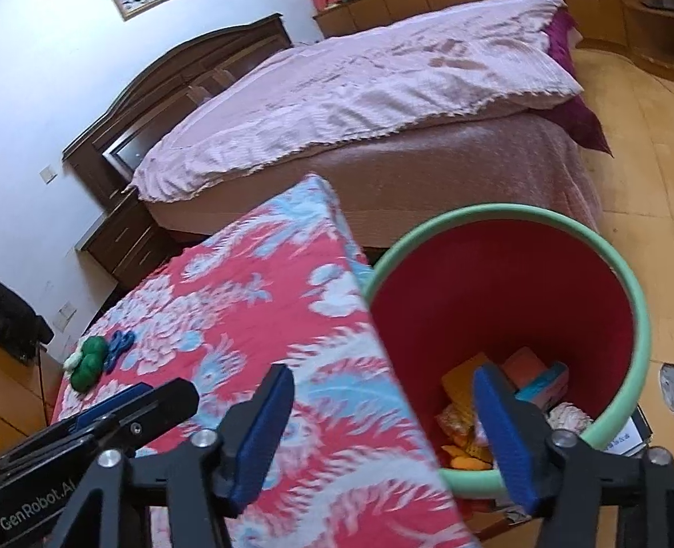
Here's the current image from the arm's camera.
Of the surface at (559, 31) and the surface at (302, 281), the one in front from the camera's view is the surface at (302, 281).
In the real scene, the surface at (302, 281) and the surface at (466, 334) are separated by 8.1 in, point to point.
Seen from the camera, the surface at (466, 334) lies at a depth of 15.3 in.
